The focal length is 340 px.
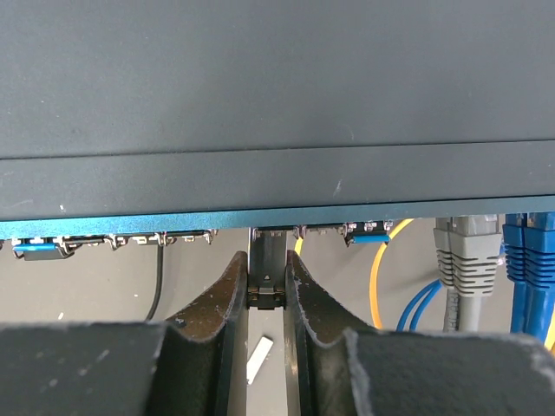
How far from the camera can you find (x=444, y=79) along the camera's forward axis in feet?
0.296

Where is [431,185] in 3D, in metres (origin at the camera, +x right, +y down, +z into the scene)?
(0.043, -0.007, 0.093)

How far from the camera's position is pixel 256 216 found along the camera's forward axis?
9.2 cm

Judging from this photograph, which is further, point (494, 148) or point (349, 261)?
point (349, 261)

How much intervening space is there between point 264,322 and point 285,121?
1.125ft

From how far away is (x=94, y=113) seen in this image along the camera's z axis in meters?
0.085

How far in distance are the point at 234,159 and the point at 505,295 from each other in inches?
17.15

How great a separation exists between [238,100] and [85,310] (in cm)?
39.5

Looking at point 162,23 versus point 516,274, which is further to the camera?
point 516,274

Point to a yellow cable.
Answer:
(374,278)

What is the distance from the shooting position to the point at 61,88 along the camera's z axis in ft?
0.275

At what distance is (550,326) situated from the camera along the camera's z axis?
0.125m

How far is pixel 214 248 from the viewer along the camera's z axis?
1.272 feet

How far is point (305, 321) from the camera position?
75 mm

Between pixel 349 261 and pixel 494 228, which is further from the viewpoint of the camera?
pixel 349 261

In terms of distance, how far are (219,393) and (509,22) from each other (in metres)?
0.114

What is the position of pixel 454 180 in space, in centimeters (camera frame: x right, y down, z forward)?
(4.9, -0.8, 9.4)

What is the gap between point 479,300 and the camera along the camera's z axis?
0.116 metres
